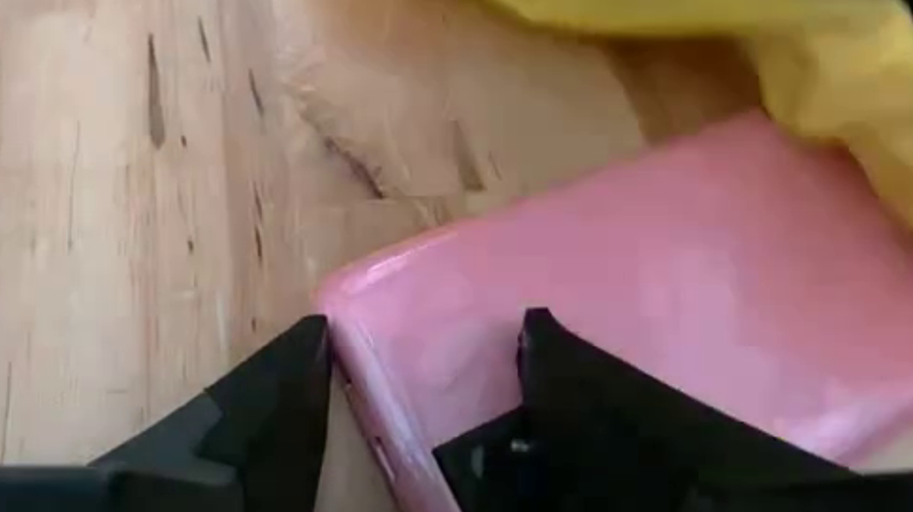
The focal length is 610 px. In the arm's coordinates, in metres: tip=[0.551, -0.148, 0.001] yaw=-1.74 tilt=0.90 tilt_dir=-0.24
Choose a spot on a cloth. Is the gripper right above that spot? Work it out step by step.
Cloth: at (846, 48)
Going straight down, the gripper lands at: (428, 345)
Offset right in the picture ≈ 0.083 m
Offset up in the picture ≈ 0.056 m
Picture right, in the arm's axes = (cos(yaw), sin(yaw)) = (cos(-1.74), sin(-1.74)) = (-0.168, -0.986)
Picture up, in the arm's axes = (-sin(yaw), cos(yaw)) = (0.986, -0.168)
Move = offset right × picture right + offset up × picture up = 0.083 × (-0.168, -0.986) + 0.056 × (0.986, -0.168) = (0.041, -0.091) m
Goal = tip + move = (0.551, -0.148) + (0.041, -0.091) = (0.592, -0.239) m
Length of the move = √(0.041² + (-0.091)²) = 0.100 m
Lined up (within 0.02 m)? 0.100 ≥ 0.02, so no
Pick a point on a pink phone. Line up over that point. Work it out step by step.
Pink phone: at (720, 258)
Going straight down, the gripper lands at: (428, 345)
Offset right in the picture ≈ 0.056 m
Offset up in the picture ≈ 0.017 m
Picture right, in the arm's axes = (cos(yaw), sin(yaw)) = (cos(-1.74), sin(-1.74)) = (-0.168, -0.986)
Picture up, in the arm's axes = (-sin(yaw), cos(yaw)) = (0.986, -0.168)
Move = offset right × picture right + offset up × picture up = 0.056 × (-0.168, -0.986) + 0.017 × (0.986, -0.168) = (0.007, -0.058) m
Goal = tip + move = (0.551, -0.148) + (0.007, -0.058) = (0.558, -0.206) m
Length of the move = √(0.007² + (-0.058)²) = 0.058 m
Lined up before the move (within 0.02 m)? 0.058 ≥ 0.02, so no
